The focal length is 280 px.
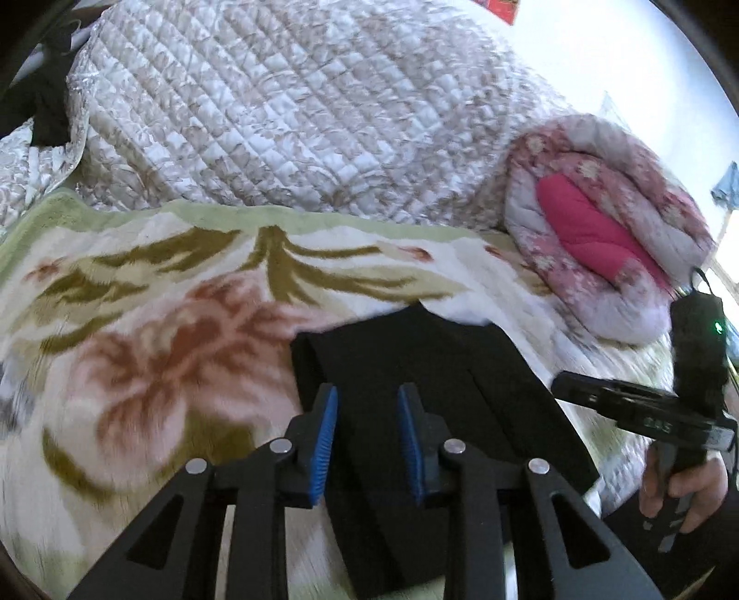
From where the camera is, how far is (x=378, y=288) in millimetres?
312

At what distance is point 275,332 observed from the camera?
226 mm

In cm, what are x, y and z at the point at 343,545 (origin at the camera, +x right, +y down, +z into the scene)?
(-1.1, 11.8, 11.1)

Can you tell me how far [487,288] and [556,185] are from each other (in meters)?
0.295

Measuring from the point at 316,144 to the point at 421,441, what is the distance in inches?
17.22

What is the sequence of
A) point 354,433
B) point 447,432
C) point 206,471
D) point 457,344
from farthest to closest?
1. point 457,344
2. point 354,433
3. point 447,432
4. point 206,471

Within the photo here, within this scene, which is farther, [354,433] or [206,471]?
[354,433]

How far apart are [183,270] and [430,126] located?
43.1 centimetres

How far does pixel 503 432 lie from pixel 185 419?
215mm

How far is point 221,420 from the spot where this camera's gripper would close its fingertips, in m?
0.097

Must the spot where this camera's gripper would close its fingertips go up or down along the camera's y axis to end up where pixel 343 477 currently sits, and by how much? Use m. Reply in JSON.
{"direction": "down", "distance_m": 0.049}

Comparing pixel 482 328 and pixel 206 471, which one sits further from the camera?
pixel 482 328

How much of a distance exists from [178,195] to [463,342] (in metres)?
0.430

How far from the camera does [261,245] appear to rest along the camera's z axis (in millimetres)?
306

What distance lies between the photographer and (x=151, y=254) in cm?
23.3

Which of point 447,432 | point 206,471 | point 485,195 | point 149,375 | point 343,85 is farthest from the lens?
point 485,195

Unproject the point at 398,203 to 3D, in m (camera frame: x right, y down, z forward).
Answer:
(0.061, -0.207, 0.486)

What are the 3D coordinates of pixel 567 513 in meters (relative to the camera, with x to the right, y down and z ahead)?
(0.053, 0.051, 0.046)

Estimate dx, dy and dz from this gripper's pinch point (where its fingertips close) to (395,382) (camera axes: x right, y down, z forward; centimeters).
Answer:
(2.0, 0.7, 5.0)

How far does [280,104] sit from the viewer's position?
33.2 centimetres

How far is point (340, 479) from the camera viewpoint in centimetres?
13.1

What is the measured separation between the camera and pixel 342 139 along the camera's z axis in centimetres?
38.5

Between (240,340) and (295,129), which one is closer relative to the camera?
(240,340)

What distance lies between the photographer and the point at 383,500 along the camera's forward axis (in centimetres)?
12.0

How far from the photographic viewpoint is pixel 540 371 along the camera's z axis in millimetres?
278

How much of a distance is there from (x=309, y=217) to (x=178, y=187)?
213 millimetres

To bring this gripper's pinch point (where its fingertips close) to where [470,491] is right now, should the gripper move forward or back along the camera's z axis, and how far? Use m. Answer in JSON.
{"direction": "back", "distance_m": 0.072}
